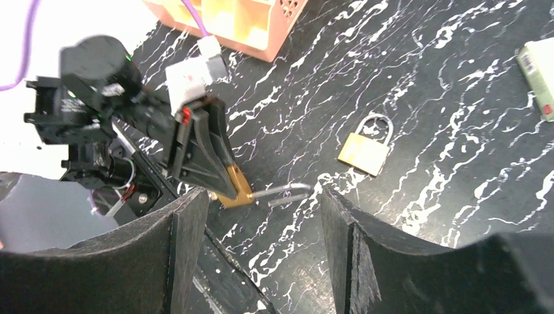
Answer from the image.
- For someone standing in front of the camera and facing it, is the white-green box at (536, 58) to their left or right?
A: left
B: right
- A
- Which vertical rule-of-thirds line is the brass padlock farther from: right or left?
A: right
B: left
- B
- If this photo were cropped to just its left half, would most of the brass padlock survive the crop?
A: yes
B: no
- B
